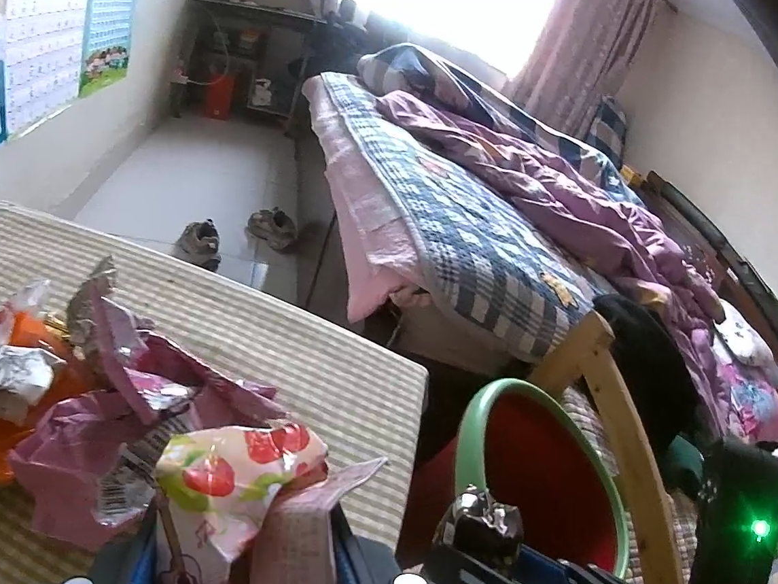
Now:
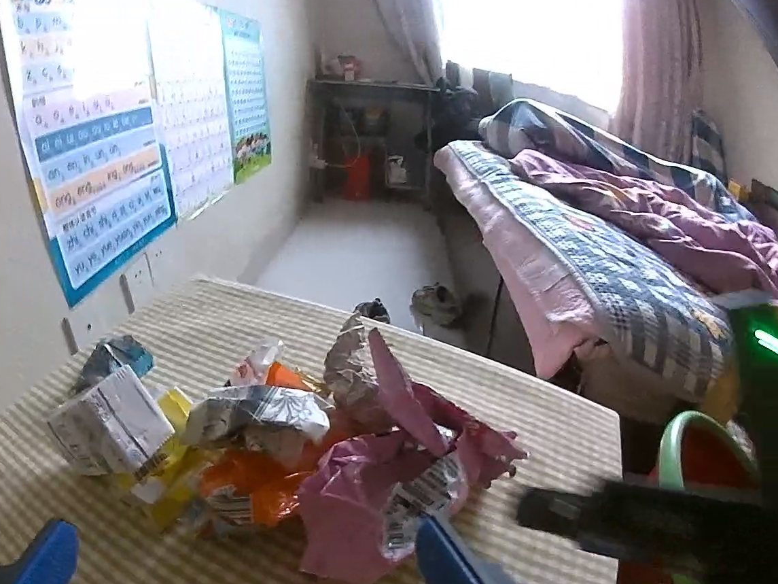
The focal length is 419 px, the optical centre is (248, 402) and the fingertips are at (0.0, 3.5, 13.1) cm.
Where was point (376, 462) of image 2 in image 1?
[106, 420]
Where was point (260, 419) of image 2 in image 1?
out of view
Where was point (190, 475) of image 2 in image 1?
out of view
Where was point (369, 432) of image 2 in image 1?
[100, 387]
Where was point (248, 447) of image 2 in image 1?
out of view
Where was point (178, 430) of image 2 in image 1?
out of view
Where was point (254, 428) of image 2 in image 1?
out of view
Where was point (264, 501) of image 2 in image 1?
out of view
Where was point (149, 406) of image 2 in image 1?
out of view
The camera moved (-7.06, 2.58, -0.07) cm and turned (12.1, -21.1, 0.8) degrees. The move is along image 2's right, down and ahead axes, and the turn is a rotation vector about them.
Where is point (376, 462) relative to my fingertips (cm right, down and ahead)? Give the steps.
Same point in image 1: (106, 420)
Lens distortion: too large to triangulate
Depth by eye ≈ 24.0 cm
Right of the camera ≈ 7.6 cm
Down from the camera ≈ 3.6 cm
From the fingertips = (right, down, depth) - fingertips = (7.6, 3.6, 24.0) - (0.0, 3.5, 13.1) = (7.6, 0.1, 10.9) cm
Is that point where the fingertips would close? no
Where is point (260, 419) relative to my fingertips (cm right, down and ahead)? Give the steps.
Same point in image 1: out of view, so can't triangulate
Depth by eye ≈ 21.8 cm
Right of the camera = (x - centre x) · depth / focal length = (260 - 248) · 21.8 / 419 = 0.6 cm
Down from the camera = (y - centre y) · depth / focal length = (419 - 402) · 21.8 / 419 = 0.9 cm
From the fingertips = (right, down, depth) - fingertips = (0.6, 0.9, 21.8) - (0.0, 3.5, 13.1) = (0.6, -2.6, 8.7) cm
Is that point where the fingertips would close? no
